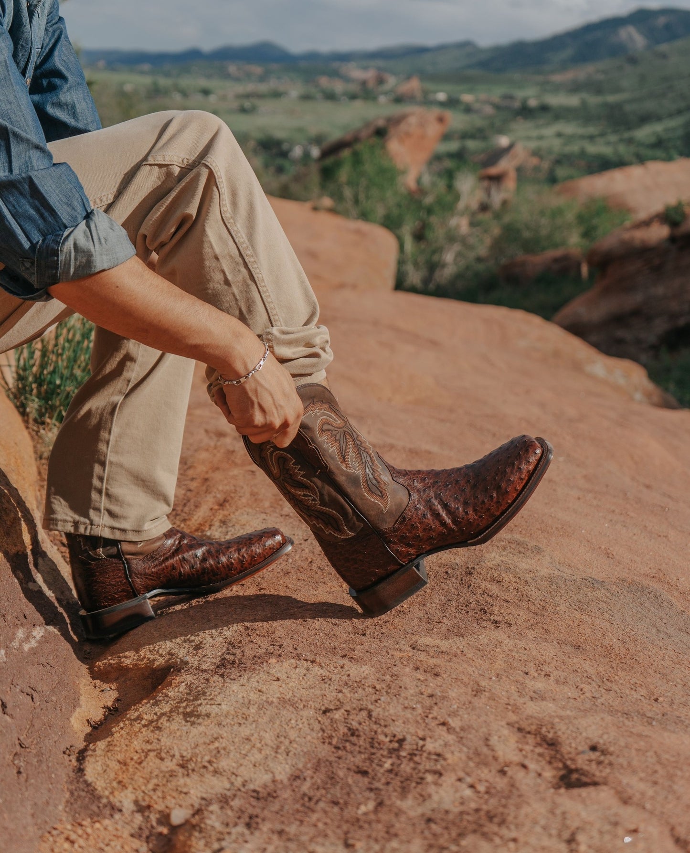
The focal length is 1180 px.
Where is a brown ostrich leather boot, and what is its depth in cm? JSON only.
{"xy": [390, 499], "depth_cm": 140.9}
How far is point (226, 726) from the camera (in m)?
1.210
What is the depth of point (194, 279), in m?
1.317
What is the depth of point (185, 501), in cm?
184.5
